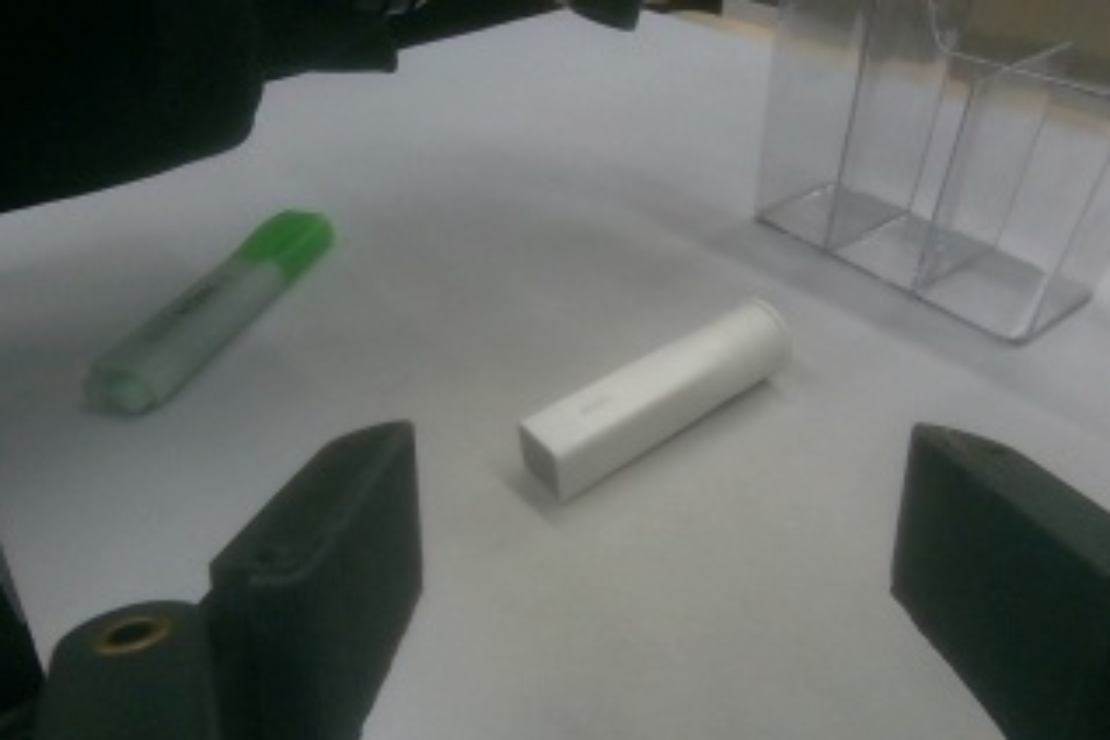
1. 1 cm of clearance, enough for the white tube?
No
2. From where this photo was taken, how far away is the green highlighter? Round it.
27 cm
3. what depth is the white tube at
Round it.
22 cm
